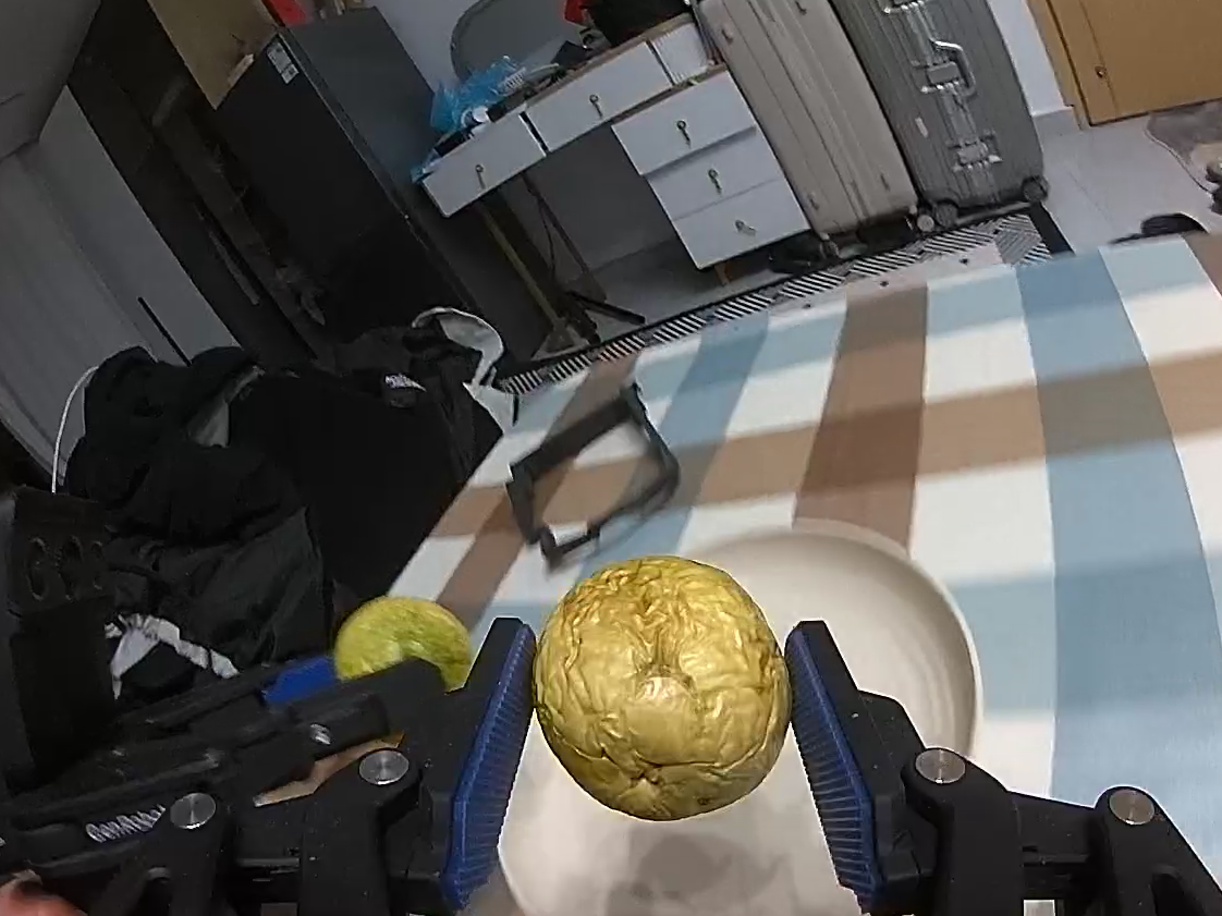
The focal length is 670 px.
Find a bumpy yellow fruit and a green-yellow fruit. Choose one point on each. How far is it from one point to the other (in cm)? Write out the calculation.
Bumpy yellow fruit: pixel (660, 684), depth: about 9.7 cm
Green-yellow fruit: pixel (382, 620), depth: about 19.3 cm
Difference across the image: about 8.7 cm
Depth difference = 19.3 - 9.7 = 9.6 cm
Distance = sqrt(difference across the image^2 + depth difference^2) = sqrt(8.7^2 + 9.6^2) = 13.0 cm
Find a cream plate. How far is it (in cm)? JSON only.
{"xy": [726, 901], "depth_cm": 19.5}
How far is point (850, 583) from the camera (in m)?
0.262
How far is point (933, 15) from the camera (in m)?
1.178
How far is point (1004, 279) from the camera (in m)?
0.395
